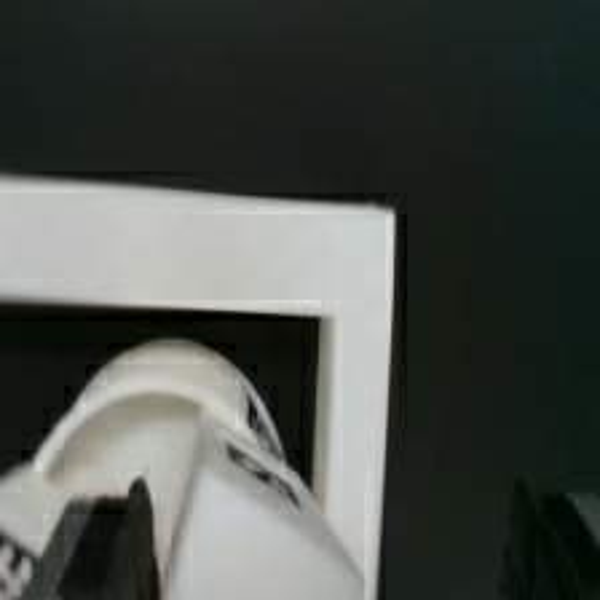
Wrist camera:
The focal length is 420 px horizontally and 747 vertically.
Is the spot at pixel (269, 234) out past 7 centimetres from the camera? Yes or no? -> yes
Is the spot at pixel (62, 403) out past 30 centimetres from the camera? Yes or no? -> no
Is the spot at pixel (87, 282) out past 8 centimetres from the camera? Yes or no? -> yes
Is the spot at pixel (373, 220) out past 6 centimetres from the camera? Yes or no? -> yes
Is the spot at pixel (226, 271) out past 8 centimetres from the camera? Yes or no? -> yes
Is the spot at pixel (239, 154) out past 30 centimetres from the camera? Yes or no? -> no
